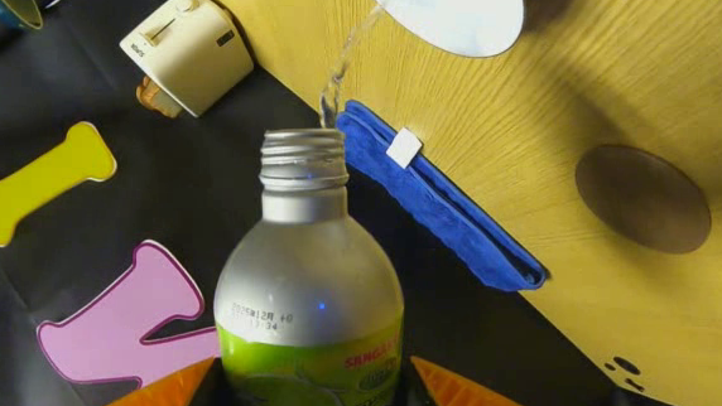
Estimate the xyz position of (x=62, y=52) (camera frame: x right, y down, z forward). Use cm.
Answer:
(-71.4, -41.1, 72.7)

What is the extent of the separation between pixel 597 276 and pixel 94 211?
0.73 m

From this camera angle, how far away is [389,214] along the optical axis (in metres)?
0.56

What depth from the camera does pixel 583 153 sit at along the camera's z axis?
0.22 meters

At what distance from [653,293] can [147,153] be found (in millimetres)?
742

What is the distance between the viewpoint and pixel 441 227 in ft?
1.64

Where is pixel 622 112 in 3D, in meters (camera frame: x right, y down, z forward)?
(0.127, -0.047, 0.162)

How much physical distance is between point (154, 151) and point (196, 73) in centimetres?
17.3

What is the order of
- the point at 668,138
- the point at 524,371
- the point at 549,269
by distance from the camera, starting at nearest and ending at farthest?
the point at 668,138
the point at 549,269
the point at 524,371

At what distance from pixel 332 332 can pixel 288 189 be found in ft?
0.15

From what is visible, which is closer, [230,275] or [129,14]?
[230,275]

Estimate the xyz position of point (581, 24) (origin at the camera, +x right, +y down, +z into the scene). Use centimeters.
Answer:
(9.5, -8.3, 13.8)

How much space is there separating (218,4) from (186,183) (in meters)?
0.34

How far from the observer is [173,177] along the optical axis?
24.91 inches

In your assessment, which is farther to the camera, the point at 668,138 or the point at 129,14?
the point at 129,14

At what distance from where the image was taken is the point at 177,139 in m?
0.65

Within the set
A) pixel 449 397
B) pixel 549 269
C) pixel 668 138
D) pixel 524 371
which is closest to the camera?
pixel 449 397

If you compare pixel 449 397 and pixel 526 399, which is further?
pixel 526 399

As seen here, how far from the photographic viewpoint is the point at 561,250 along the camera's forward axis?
0.34m

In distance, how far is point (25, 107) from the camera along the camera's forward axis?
2.275ft

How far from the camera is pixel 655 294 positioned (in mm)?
253

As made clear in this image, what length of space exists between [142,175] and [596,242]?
0.66 m

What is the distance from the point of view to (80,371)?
487 mm
